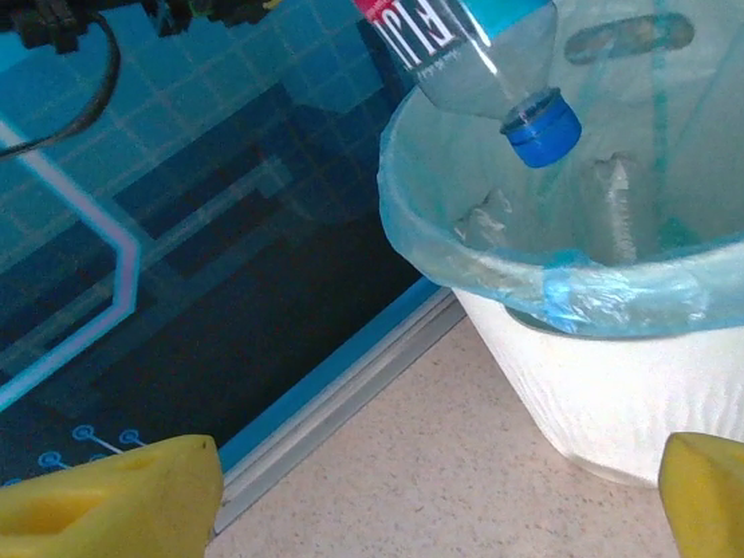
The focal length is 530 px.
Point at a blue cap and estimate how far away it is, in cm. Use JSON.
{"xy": [540, 126], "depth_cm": 22.4}
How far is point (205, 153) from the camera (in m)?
0.46
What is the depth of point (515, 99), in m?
0.22
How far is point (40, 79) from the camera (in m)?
0.37
